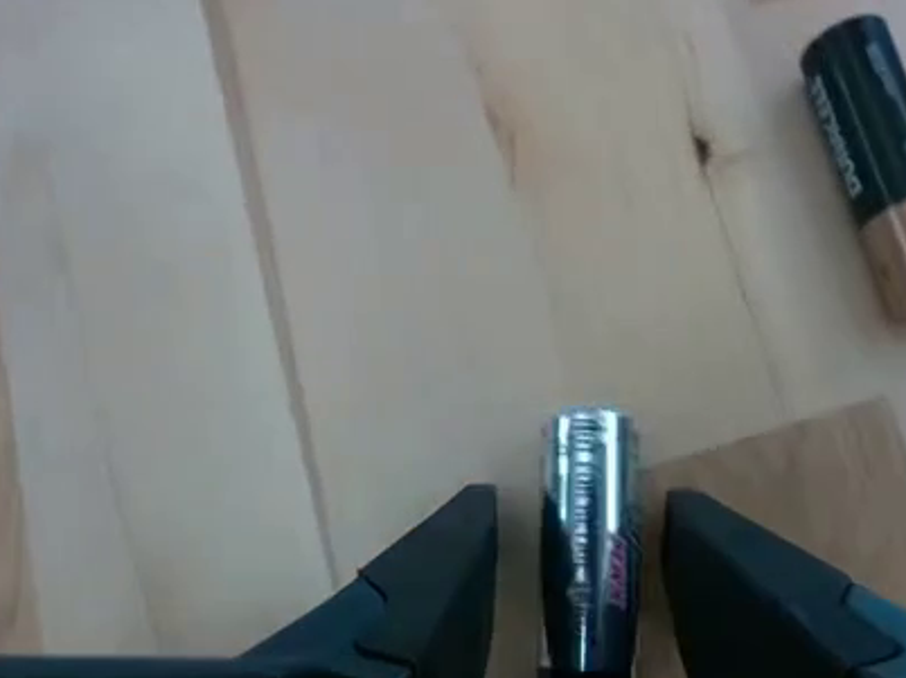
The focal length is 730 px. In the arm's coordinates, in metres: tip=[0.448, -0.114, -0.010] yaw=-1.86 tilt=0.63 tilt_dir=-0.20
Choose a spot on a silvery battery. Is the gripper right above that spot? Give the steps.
Silvery battery: pixel (593, 559)
Going straight down, the gripper lands at: (585, 526)
Gap right in the image: about 0.000 m
Gap up in the image: about -0.007 m
Image right, in the arm's axes = (cos(yaw), sin(yaw)) = (cos(-1.86), sin(-1.86)) = (-0.285, -0.958)
Image up, in the arm's axes = (-sin(yaw), cos(yaw)) = (0.958, -0.285)
Move = gap right * image right + gap up * image up = 0.000 * (-0.285, -0.958) + (-0.007) * (0.958, -0.285) = (-0.007, 0.002) m
New position = tip + move = (0.448, -0.114) + (-0.007, 0.002) = (0.441, -0.112) m
Distance to move = sqrt((-0.007)^2 + 0.002^2) = 0.007 m
Lined up (within 0.02 m)? 0.007 < 0.02, so yes
